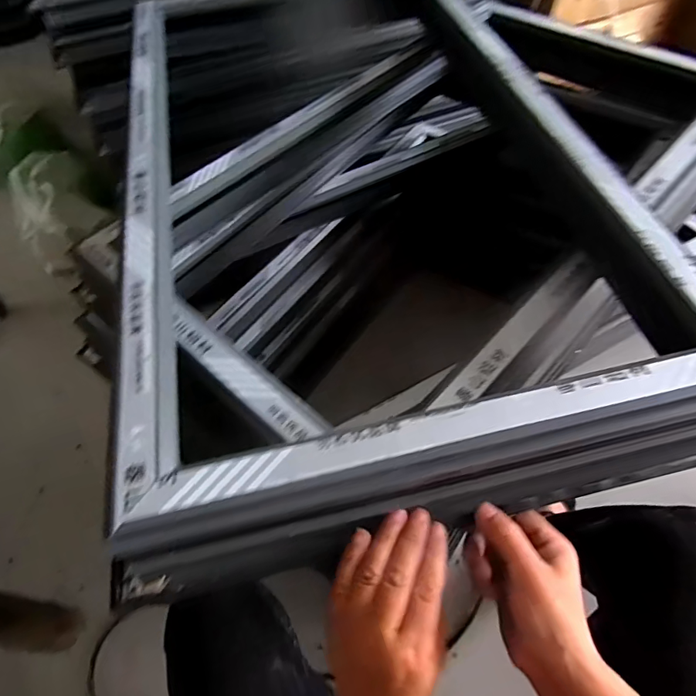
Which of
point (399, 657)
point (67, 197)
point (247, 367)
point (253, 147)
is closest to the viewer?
point (399, 657)

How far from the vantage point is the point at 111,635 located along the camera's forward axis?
868 millimetres

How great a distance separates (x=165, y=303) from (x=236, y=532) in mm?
214

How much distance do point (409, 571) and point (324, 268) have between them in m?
0.78

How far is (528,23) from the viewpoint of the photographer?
856 millimetres

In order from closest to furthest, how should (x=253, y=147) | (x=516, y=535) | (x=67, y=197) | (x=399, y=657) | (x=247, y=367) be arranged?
(x=399, y=657)
(x=516, y=535)
(x=247, y=367)
(x=253, y=147)
(x=67, y=197)

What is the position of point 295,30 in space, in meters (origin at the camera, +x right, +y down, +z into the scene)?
(-0.094, -0.561, 0.879)

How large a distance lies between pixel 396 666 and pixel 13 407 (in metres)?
1.09

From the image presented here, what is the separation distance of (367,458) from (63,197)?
1.42 metres

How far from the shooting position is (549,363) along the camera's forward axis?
51.2cm

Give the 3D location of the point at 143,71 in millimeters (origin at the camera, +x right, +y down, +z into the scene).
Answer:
(-266, -355, 637)

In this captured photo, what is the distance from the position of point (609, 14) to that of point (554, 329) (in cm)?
97.1

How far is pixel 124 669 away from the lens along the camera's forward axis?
2.770 ft

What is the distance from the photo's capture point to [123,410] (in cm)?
34.4

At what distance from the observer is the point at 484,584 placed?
34.0 centimetres

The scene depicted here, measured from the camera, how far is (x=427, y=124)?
1076 mm

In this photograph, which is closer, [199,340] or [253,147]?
[199,340]

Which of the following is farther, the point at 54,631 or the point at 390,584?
the point at 54,631

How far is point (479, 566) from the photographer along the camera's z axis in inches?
13.57

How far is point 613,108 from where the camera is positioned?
0.80m

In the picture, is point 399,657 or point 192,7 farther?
point 192,7

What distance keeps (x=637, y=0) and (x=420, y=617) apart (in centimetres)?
143.7

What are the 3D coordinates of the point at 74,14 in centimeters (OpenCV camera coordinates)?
(-44.6, -53.8, 80.5)
